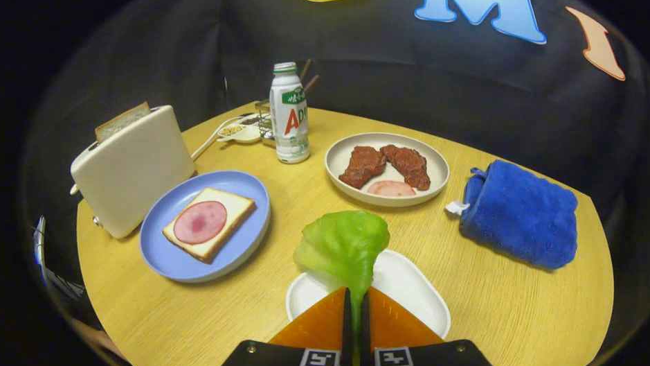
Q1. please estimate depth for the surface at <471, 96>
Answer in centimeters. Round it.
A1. 45 centimeters.

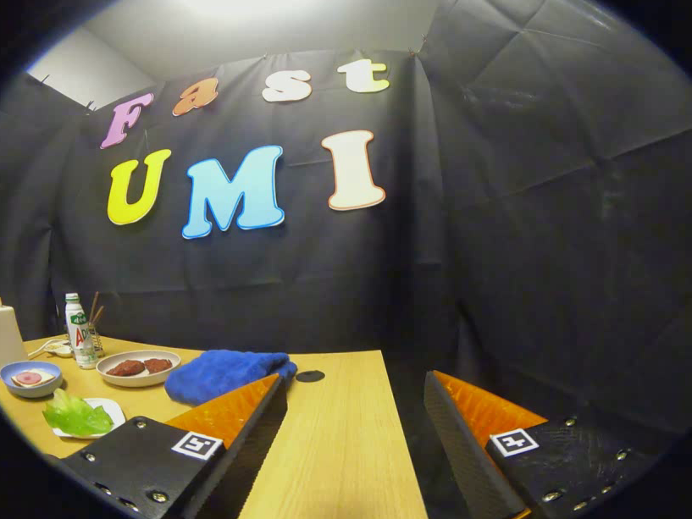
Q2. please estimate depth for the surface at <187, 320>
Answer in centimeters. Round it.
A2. 65 centimeters.

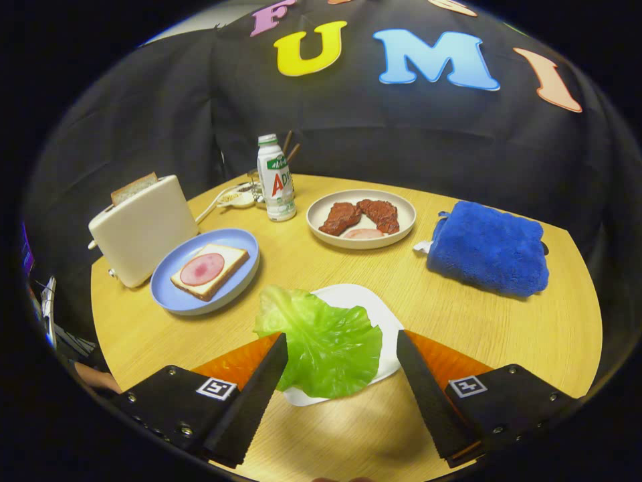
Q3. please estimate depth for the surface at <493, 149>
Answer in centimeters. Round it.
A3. 37 centimeters.

